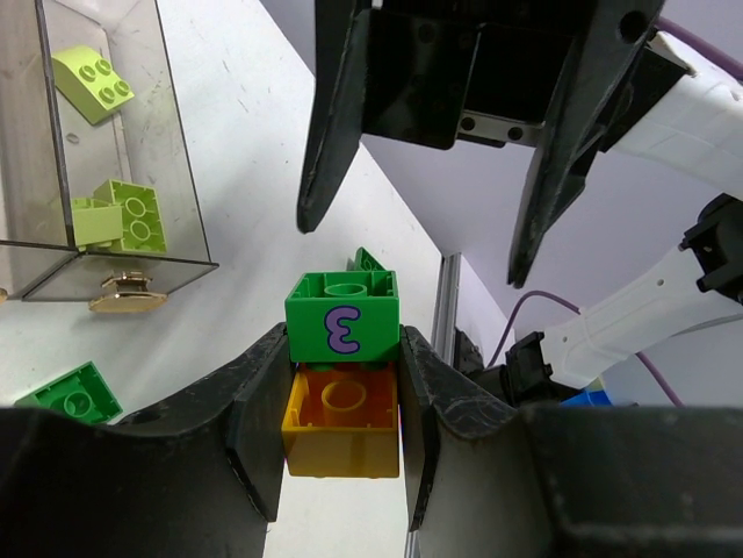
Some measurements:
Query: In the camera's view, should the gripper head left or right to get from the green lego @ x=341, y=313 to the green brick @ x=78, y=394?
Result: left
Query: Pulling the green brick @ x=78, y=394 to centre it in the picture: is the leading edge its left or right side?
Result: right
